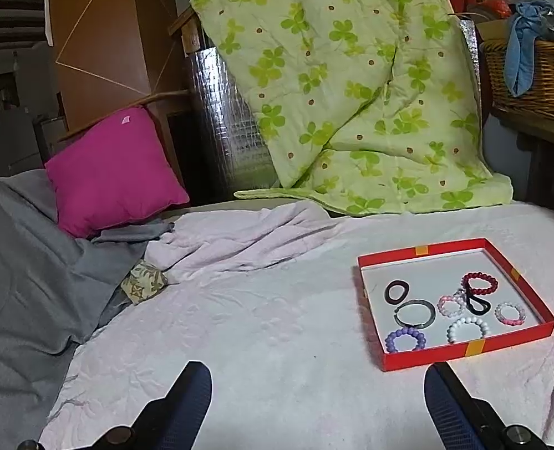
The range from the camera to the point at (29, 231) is 710 millimetres.
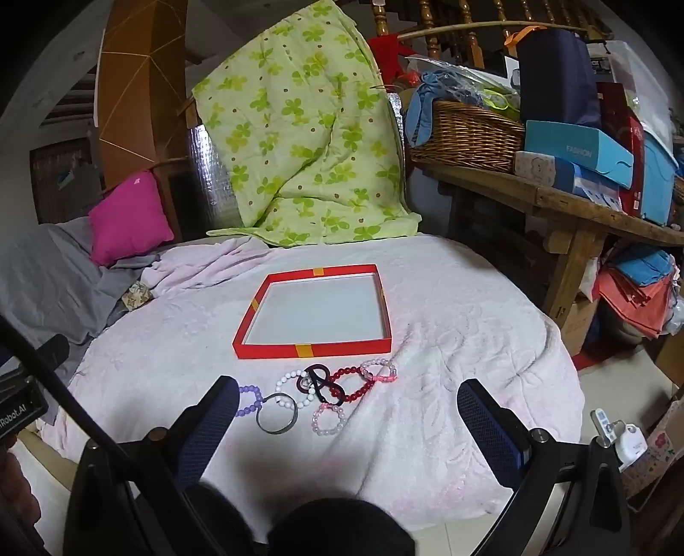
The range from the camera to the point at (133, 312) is 630 millimetres.
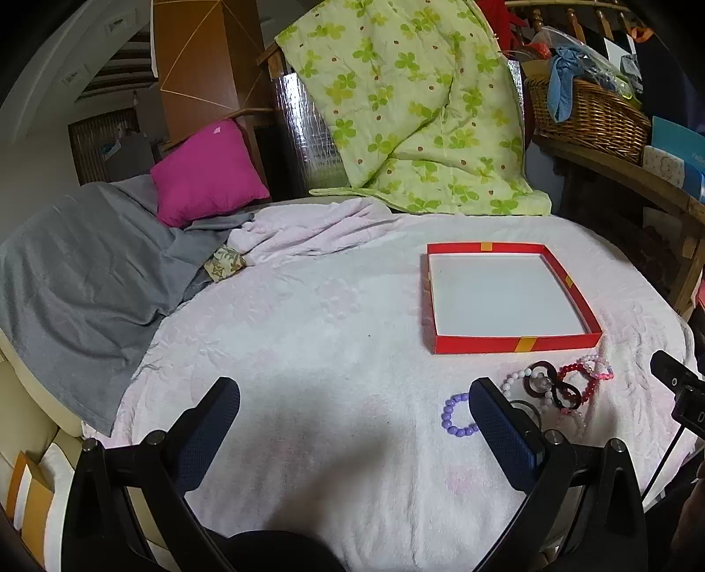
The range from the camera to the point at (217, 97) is 698 millimetres.
